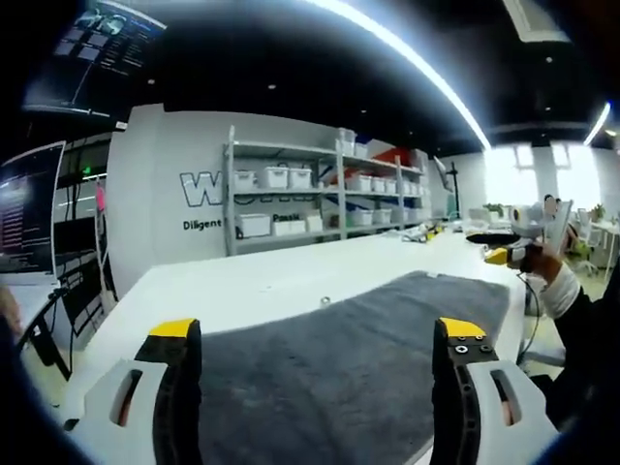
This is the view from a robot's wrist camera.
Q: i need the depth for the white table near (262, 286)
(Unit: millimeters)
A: Around 573 mm.
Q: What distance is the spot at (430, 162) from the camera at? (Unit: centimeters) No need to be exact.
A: Somewhere near 512 cm.
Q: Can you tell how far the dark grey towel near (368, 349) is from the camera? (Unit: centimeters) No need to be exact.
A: It's about 26 cm away.
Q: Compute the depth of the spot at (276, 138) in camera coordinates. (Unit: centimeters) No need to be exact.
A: 294 cm.
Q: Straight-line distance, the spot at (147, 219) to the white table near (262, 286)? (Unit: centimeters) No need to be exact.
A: approx 225 cm
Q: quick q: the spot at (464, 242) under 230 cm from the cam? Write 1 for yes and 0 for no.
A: 1
